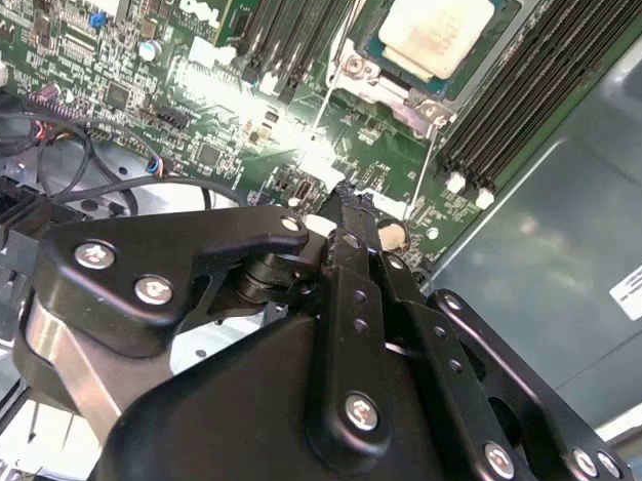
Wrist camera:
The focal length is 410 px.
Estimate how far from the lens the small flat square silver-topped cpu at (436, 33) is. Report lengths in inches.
7.6 in.
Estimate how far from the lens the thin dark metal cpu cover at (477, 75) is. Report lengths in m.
0.207 m.
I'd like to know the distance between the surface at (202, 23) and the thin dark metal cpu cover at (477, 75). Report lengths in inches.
5.6 in.
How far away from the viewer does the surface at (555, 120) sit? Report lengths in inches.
8.6 in.
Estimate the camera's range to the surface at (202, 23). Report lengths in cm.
20.2 cm.
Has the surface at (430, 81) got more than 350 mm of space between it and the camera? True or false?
False.
